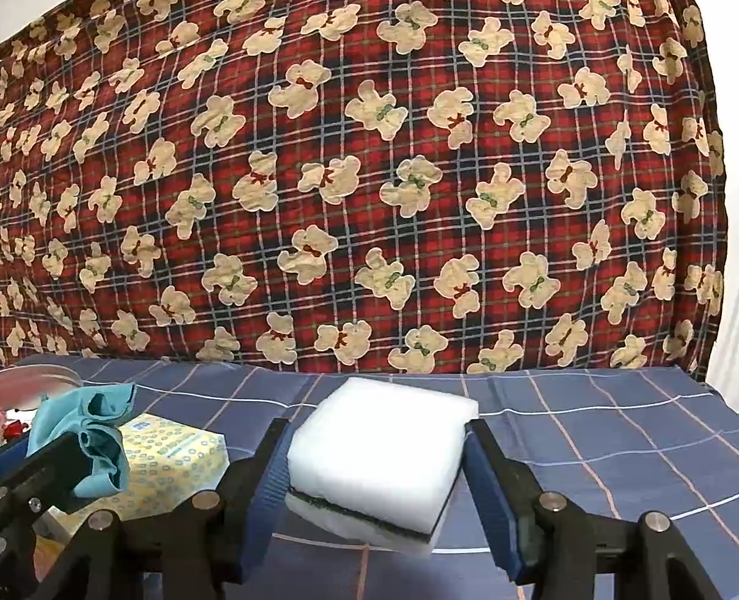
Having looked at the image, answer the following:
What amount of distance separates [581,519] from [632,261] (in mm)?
491

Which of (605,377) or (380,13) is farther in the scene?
(605,377)

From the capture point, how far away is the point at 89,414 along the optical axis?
0.102 m

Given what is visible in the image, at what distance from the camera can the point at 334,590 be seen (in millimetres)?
160

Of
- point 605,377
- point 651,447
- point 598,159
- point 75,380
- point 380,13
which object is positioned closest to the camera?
point 651,447

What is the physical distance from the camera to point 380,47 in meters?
0.382

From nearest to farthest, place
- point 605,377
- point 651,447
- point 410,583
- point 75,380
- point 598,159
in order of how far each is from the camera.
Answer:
1. point 410,583
2. point 651,447
3. point 75,380
4. point 598,159
5. point 605,377

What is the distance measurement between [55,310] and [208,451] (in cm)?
55.6

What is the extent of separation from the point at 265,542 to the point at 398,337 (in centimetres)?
40.9

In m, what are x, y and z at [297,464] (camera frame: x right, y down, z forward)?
(-0.022, 0.050, 0.106)

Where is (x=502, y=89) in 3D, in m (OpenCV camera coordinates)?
(0.164, -0.269, 0.399)

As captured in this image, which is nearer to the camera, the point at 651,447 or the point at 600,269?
the point at 651,447

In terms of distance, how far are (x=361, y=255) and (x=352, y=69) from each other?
23.3 centimetres

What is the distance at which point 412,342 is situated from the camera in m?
0.480

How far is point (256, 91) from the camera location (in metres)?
0.399

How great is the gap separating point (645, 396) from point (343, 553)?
1.310 ft

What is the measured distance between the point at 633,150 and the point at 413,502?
540 millimetres

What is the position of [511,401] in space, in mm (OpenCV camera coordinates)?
(158, 111, 385)

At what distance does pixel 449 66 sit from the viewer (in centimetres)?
39.6

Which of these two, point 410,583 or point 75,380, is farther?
point 75,380

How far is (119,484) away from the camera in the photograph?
0.304ft

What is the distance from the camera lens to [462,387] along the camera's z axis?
42.9 centimetres

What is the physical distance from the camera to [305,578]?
16.8 cm
